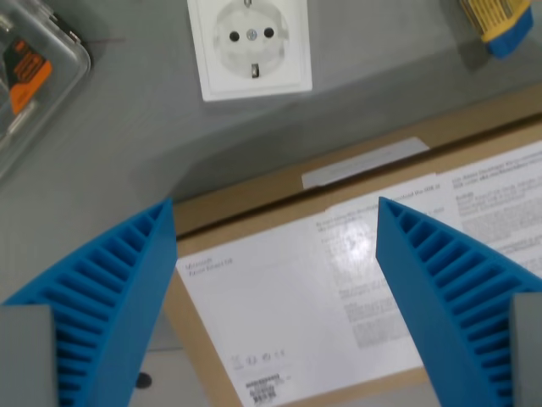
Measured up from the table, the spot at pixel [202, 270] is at 0.063 m.
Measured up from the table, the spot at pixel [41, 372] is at 0.264 m.
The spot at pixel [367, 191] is 0.062 m above the table.
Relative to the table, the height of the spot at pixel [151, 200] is 0.000 m.
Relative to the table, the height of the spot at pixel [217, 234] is 0.062 m.
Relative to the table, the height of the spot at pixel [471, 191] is 0.062 m.
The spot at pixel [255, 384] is 0.066 m above the table.
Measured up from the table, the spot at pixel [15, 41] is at 0.024 m.
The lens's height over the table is 0.330 m.
